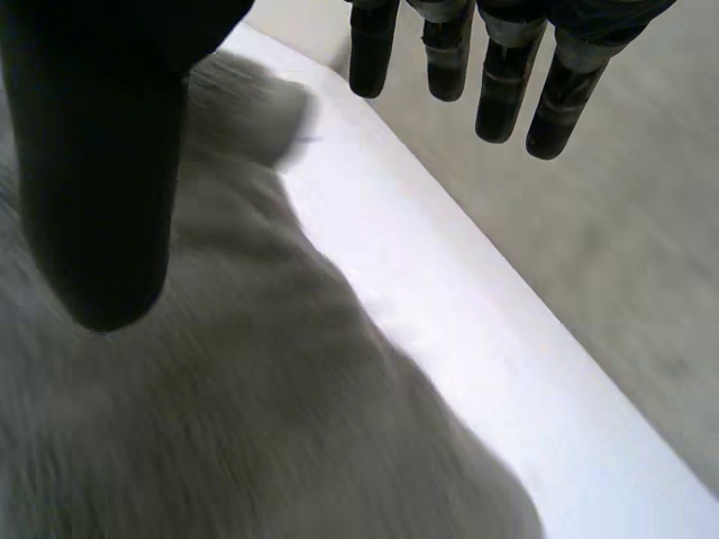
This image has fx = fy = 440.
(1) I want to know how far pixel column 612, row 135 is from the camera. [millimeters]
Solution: 586
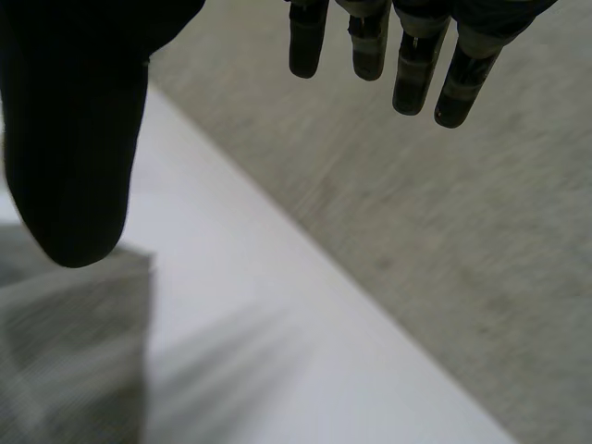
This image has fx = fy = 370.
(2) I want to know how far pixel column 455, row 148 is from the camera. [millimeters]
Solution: 622
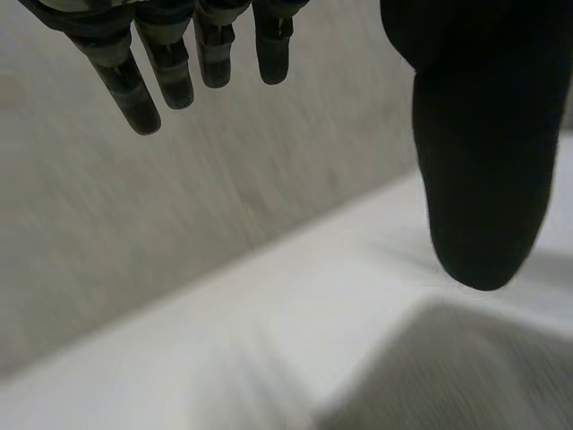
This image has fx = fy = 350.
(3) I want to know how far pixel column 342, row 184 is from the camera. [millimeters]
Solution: 777
